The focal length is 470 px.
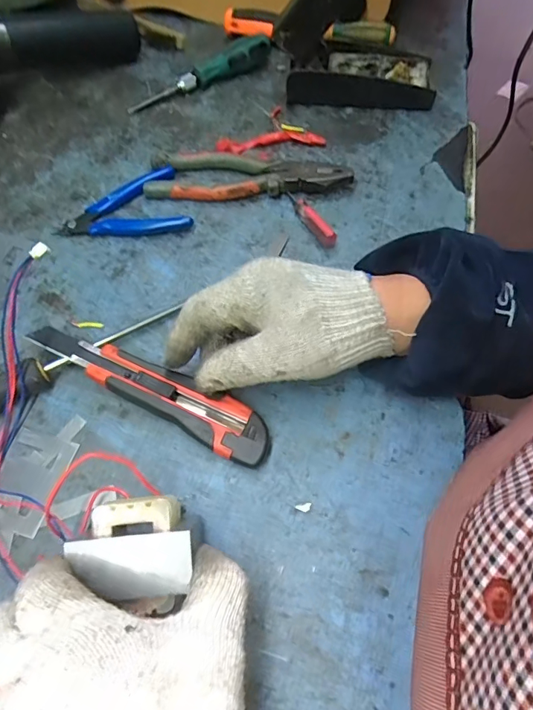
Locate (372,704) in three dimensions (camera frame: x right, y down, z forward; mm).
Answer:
(59, 194, 263)

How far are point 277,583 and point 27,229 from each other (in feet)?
1.225

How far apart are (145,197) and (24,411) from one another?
22.7cm

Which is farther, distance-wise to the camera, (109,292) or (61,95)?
(61,95)

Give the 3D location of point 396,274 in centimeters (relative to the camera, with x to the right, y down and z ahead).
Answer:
(9.1, -5.6, 33.1)

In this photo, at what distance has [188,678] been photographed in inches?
7.93

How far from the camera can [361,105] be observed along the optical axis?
0.527m

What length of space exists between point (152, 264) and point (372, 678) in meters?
0.341

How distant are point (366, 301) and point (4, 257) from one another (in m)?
0.326

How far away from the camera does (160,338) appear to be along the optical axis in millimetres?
381

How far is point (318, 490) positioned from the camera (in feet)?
1.057

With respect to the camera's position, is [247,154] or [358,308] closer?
[358,308]

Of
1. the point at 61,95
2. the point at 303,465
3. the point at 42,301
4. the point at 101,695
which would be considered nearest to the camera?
the point at 101,695

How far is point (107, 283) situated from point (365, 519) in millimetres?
280

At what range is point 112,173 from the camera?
480 millimetres

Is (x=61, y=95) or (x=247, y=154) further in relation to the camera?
(x=61, y=95)

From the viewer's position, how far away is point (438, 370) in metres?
0.304

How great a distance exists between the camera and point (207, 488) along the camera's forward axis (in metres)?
0.323

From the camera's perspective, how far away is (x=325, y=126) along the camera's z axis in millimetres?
517

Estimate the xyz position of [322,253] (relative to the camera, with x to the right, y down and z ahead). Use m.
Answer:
(0.050, -0.091, 0.424)

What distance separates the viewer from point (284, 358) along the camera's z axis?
0.289 metres

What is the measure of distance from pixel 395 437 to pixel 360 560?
8.7 centimetres

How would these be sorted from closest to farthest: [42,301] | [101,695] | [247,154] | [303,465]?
[101,695]
[303,465]
[42,301]
[247,154]
